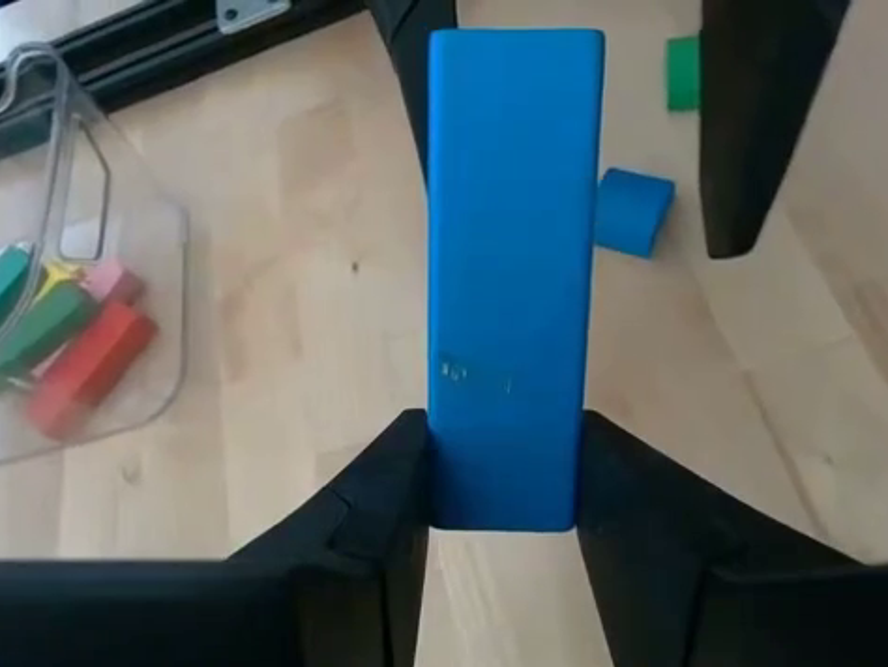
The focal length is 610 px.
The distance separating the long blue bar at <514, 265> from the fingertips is 3.7cm.
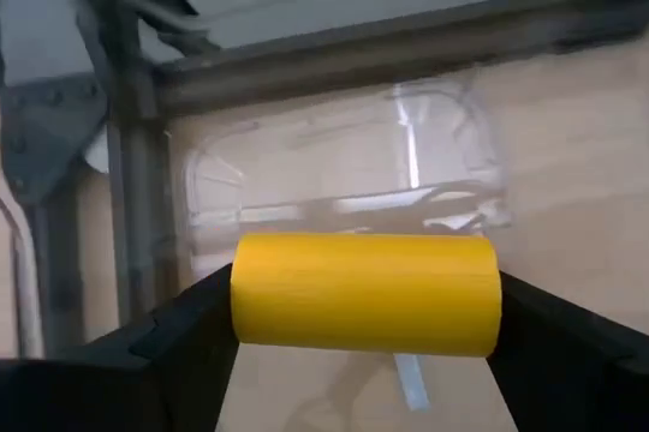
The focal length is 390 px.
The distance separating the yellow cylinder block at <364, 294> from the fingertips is 2.5cm.
